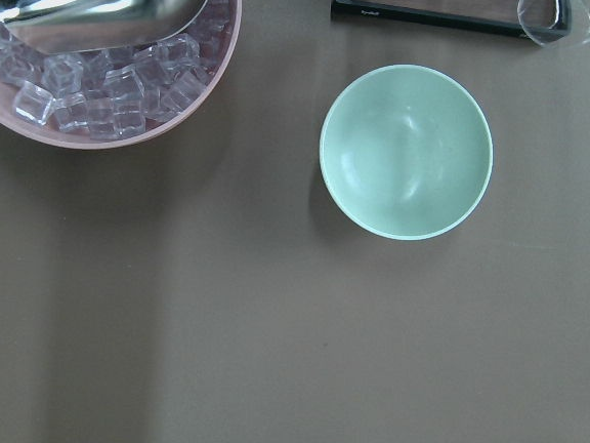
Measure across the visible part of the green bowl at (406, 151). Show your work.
True span ≈ 13.4 cm
Edge pixels: (406, 65), (406, 240)
Apparent span = 240 - 65 = 175 px
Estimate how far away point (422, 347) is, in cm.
40.9
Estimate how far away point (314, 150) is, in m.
0.41
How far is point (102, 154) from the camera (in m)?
0.40
